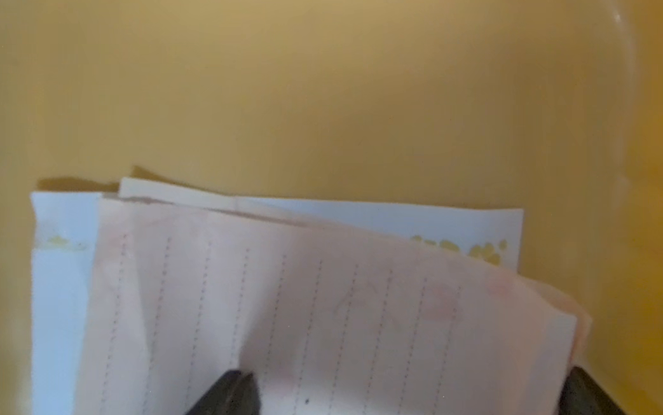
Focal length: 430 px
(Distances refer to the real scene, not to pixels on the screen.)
Between point column 30, row 39 and point column 45, row 154, the distance is 21 mm.
From the lens, point column 45, row 154 is about 96 mm away.
distance from point column 22, row 167 to point column 64, row 370 is roughly 41 mm
Point column 483, row 298 has a depth from the camera of 93 mm.
The depth of point column 30, row 39 is 91 mm.
Point column 64, row 370 lies at roughly 107 mm from the camera.
The distance between the lens and point column 632, row 77 is 81 mm.
